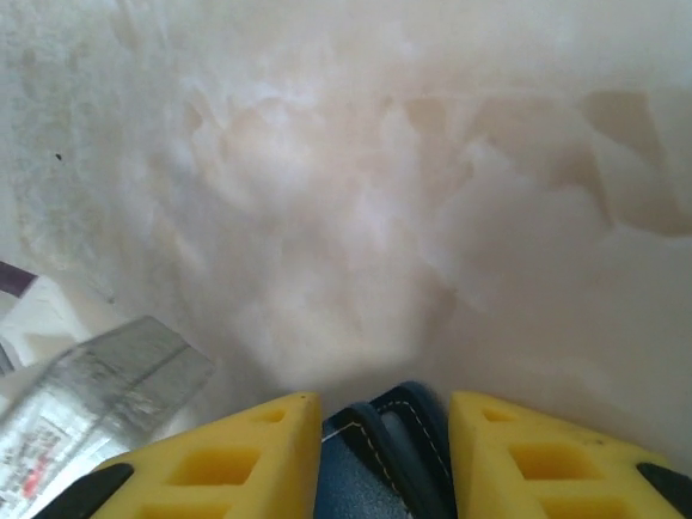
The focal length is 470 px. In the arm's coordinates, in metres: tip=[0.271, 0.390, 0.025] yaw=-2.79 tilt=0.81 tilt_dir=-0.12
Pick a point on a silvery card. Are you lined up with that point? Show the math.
Silvery card: at (102, 389)
Going straight down, the gripper lands at: (417, 397)
Offset right in the image ≈ -0.042 m
Offset up in the image ≈ 0.005 m
Image right, in the arm's axes = (cos(yaw), sin(yaw)) = (cos(-2.79), sin(-2.79)) = (-0.939, -0.344)
Image up, in the arm's axes = (-sin(yaw), cos(yaw)) = (0.344, -0.939)
Move = offset right · image right + offset up · image up = -0.042 · (-0.939, -0.344) + 0.005 · (0.344, -0.939) = (0.041, 0.010) m
Target = tip + move = (0.271, 0.390) + (0.041, 0.010) = (0.312, 0.400) m
Distance to move = √(0.041² + 0.010²) = 0.042 m
Lined up (within 0.02 m)? 0.042 ≥ 0.02, so no
